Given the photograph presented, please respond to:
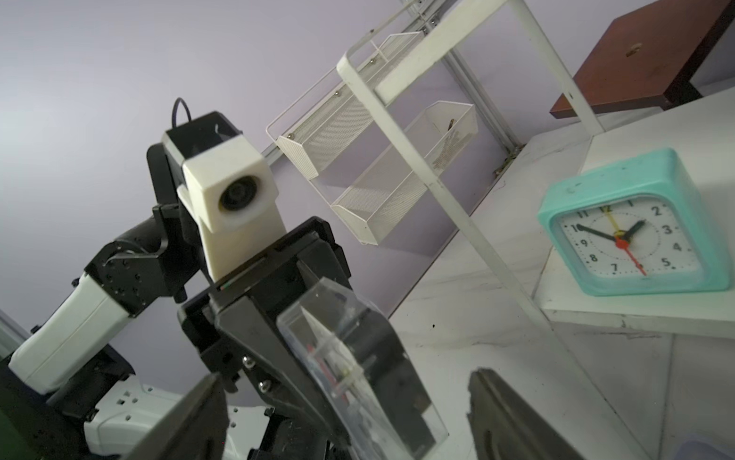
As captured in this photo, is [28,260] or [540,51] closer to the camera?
[540,51]

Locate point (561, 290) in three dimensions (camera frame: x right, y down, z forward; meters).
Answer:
(0.128, 0.037, 0.224)

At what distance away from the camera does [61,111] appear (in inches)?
19.80

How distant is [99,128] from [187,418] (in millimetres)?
667

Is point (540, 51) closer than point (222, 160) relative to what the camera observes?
No

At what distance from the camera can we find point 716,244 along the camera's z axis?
15.7 centimetres

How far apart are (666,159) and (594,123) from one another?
7.32 inches

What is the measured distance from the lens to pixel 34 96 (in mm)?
487

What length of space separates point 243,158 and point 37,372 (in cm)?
38.4

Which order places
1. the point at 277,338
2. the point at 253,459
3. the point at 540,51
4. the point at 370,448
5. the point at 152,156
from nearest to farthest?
the point at 370,448
the point at 277,338
the point at 152,156
the point at 540,51
the point at 253,459

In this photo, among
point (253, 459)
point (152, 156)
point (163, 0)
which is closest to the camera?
point (152, 156)

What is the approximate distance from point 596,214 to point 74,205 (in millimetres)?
723

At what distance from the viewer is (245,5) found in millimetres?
609

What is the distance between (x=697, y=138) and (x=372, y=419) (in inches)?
11.33

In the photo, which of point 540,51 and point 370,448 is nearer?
point 370,448

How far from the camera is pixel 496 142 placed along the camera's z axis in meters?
0.869

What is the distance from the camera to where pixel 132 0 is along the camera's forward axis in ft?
1.749

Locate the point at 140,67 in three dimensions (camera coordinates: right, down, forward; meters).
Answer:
(-0.425, -0.282, 0.545)

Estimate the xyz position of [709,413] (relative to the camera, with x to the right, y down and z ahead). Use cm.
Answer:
(25.9, 12.9, 27.1)

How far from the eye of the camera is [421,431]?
11.5 centimetres

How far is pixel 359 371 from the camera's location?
0.103 m

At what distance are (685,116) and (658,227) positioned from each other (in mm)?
160

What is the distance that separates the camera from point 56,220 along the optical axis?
510 mm
